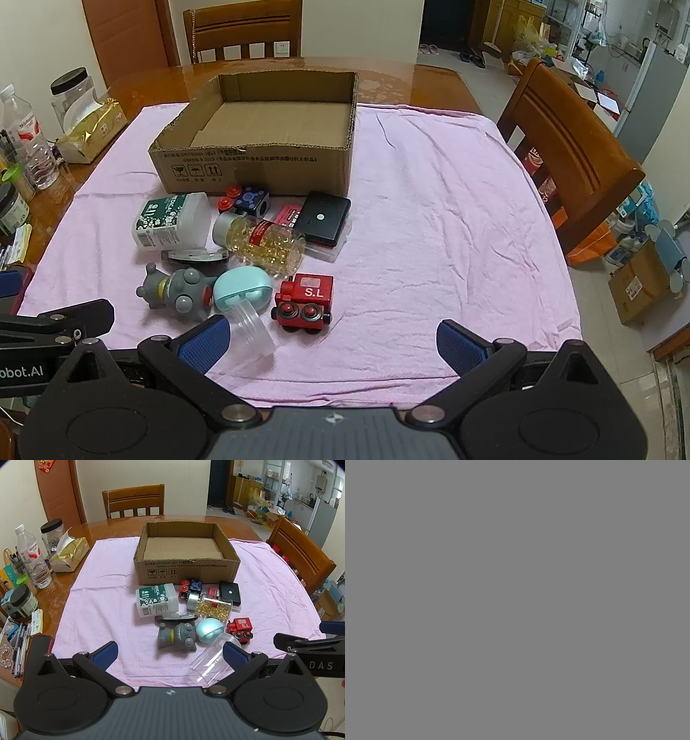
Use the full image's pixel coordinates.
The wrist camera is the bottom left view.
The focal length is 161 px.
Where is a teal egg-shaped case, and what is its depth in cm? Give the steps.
Location: (209, 630)
Endpoints: (200, 621), (216, 637)
Size in pixels = √((216 - 200)² + (637 - 621)²) = 23 px
Real size ≈ 4.5 cm
Depth = focal length · real size / size in pixels = 161 · 4.5 / 23 = 31.5 cm
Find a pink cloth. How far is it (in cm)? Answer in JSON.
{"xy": [97, 600], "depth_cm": 36.8}
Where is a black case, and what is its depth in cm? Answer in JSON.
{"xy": [229, 591], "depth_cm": 36.5}
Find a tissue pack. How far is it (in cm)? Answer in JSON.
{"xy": [69, 555], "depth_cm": 41.6}
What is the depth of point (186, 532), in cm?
53.0
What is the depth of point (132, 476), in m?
1.544
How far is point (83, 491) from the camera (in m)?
1.581
